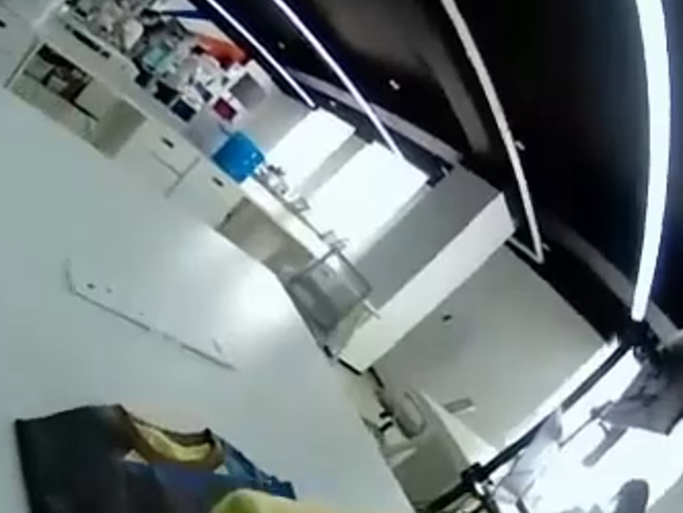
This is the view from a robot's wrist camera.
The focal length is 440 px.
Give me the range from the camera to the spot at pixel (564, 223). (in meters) around 4.243 m
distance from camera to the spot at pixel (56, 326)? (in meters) around 0.362 m
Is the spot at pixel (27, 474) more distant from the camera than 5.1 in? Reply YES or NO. YES
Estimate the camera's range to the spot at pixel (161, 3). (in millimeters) around 5507 mm
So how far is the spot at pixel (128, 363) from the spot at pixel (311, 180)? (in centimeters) around 637.1 cm
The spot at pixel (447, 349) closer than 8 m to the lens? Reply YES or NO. YES
